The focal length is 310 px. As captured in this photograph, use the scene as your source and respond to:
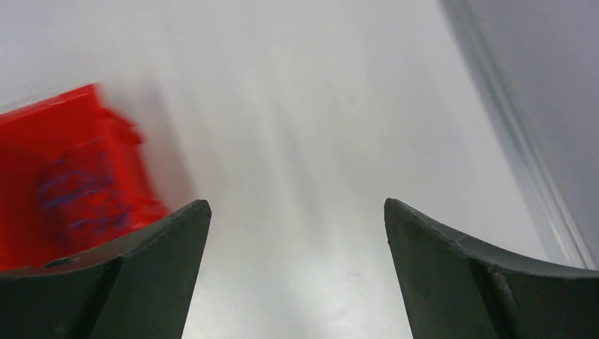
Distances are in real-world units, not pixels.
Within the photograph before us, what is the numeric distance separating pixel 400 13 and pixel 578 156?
27.3 cm

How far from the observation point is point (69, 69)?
1.180ft

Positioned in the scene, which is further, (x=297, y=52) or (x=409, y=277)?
(x=297, y=52)

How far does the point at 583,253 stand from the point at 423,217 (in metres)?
0.39

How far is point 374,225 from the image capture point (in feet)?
1.09

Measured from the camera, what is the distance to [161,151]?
0.34 m

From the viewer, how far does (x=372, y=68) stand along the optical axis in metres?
0.37

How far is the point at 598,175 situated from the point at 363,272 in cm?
29.3

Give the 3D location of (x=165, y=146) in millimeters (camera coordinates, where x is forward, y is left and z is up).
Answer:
(344, 150, 27)

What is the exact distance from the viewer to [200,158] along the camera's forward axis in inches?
13.48

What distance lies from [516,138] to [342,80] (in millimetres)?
225

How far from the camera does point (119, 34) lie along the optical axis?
36.9 cm

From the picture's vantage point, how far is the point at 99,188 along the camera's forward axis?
330mm

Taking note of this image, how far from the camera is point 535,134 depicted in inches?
15.20

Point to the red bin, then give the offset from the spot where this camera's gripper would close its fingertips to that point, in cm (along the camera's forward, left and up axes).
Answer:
[42,134], offset (14.6, 24.8, 5.2)

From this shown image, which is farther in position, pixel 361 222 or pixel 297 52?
pixel 297 52

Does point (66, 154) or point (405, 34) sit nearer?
point (66, 154)

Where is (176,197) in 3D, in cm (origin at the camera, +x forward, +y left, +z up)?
(33.4, 13.3, -2.9)
